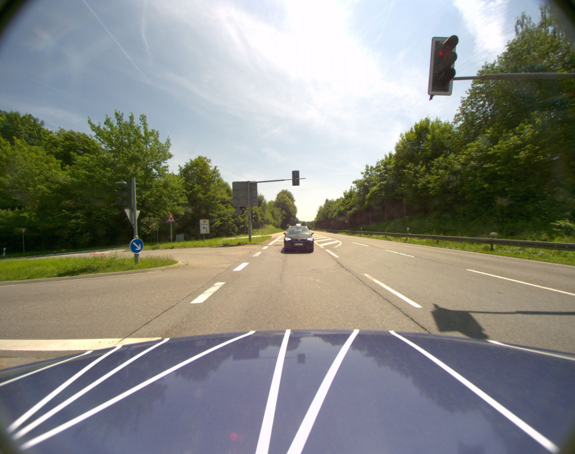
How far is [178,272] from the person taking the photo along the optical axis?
757 centimetres

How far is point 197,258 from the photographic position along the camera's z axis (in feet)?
37.1

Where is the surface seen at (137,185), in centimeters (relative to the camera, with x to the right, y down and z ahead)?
(-2139, -616, 2861)

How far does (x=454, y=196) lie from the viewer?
19.7 meters

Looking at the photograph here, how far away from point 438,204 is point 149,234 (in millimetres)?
38240

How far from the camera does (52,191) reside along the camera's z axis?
73.2ft

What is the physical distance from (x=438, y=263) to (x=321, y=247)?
24.7 feet

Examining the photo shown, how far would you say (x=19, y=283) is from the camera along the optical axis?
6.71m

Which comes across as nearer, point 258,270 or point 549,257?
point 258,270

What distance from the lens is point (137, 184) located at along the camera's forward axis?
27.2 meters

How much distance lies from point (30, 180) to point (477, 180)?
42173 mm

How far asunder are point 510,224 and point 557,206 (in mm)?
2227

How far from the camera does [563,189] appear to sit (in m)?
12.0

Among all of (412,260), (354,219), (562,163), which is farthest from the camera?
(354,219)

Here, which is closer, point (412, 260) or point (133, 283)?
point (133, 283)

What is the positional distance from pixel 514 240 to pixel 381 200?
62.1 feet

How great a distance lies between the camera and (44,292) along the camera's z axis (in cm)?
585

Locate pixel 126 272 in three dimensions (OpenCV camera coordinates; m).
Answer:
(-5.97, 1.58, 7.41)

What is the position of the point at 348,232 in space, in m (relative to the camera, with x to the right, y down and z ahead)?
(11.50, 0.67, 39.04)

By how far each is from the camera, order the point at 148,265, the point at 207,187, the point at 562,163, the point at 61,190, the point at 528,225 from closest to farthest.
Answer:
1. the point at 148,265
2. the point at 528,225
3. the point at 562,163
4. the point at 61,190
5. the point at 207,187

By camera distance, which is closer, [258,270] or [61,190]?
[258,270]

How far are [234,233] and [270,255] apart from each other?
2908 cm

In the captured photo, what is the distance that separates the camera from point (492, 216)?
49.2 ft
